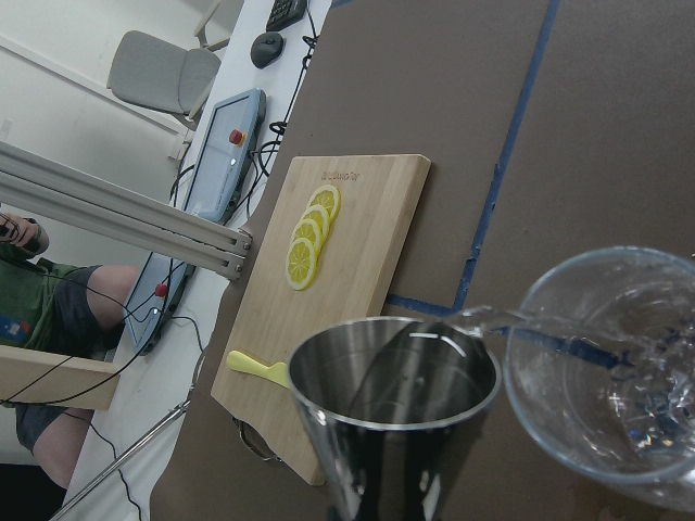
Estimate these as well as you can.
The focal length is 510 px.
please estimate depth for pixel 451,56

About 20.5 inches.

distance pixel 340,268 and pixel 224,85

Just about 38.1 inches.

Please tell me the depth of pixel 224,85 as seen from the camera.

I'd estimate 51.7 inches.

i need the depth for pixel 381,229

Approximately 19.6 inches.

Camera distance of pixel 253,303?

24.9 inches, roughly.

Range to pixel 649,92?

The depth is 13.9 inches.

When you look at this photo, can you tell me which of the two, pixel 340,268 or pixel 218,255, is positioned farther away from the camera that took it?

I think pixel 218,255.

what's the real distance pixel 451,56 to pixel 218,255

Somewhere around 15.0 inches.

